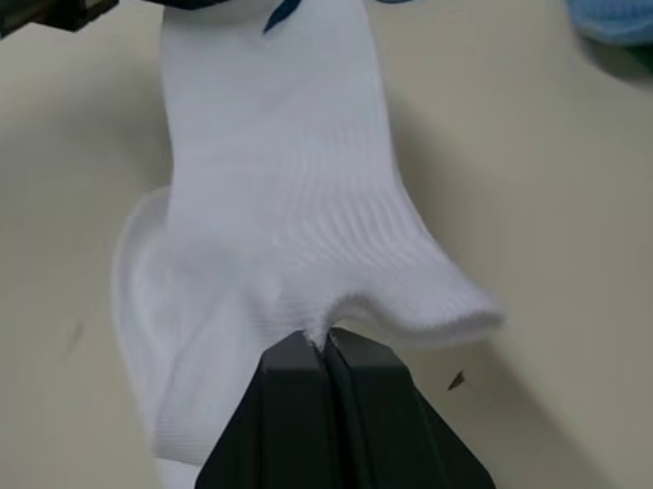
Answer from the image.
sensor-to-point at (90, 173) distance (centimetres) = 30.2
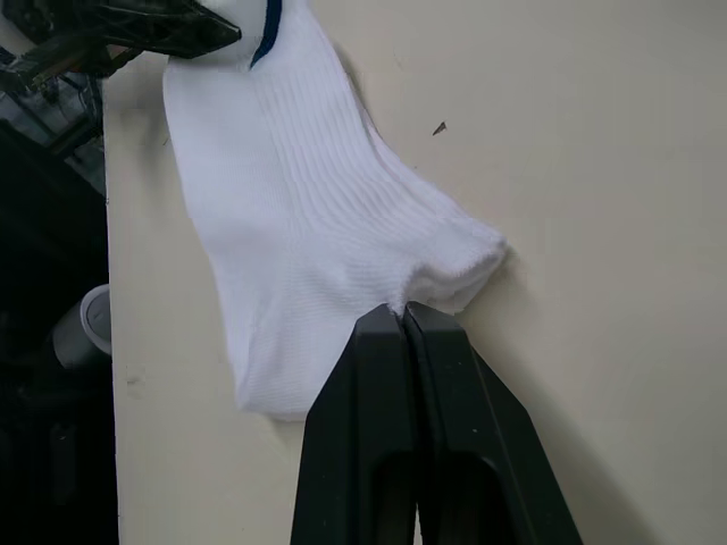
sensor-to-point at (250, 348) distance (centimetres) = 13.7
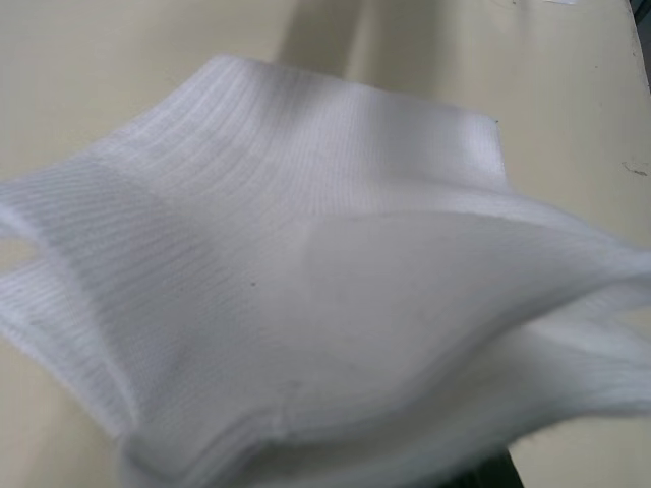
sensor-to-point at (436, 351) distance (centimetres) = 10.1
